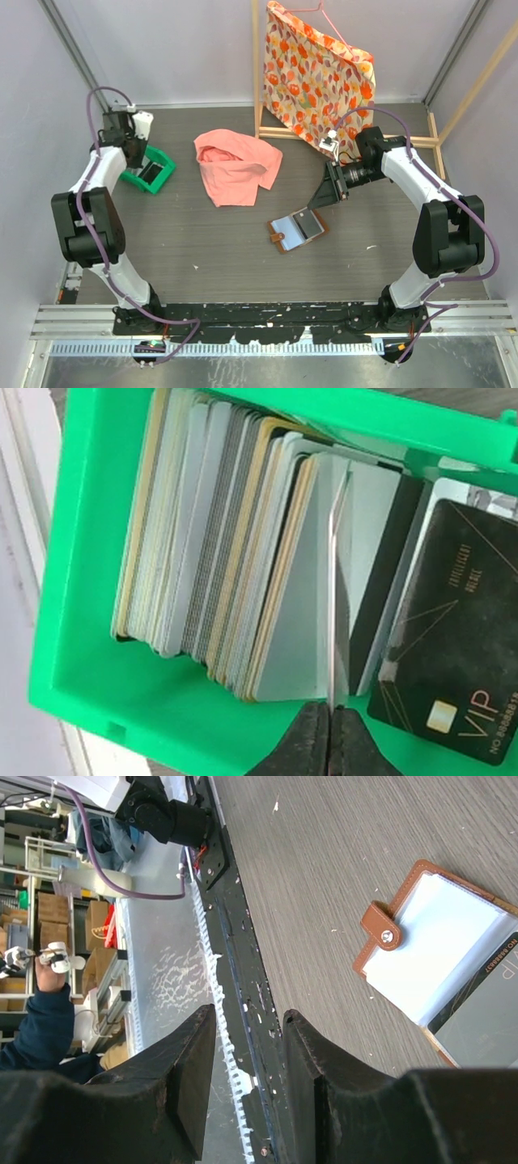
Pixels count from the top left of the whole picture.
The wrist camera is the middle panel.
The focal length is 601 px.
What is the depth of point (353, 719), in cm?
13.1
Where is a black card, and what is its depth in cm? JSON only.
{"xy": [477, 635], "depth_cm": 21.1}
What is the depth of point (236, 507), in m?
0.190
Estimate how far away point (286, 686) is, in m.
0.203
